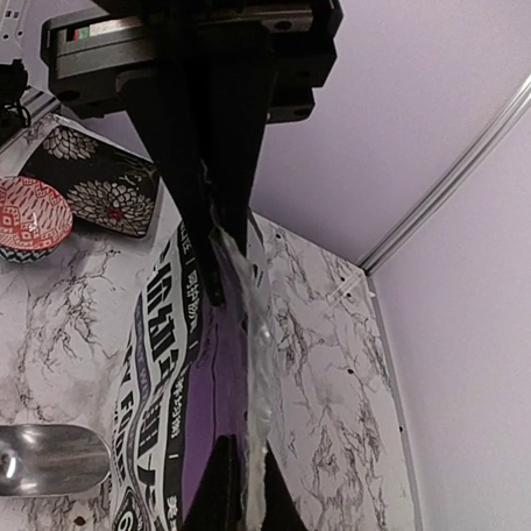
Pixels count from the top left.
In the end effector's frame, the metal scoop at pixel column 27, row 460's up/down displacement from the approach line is 17.6 centimeters down.
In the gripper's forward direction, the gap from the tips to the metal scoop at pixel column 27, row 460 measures 9.8 centimeters.
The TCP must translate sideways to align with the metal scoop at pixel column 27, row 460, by 16.6 centimeters to the left.
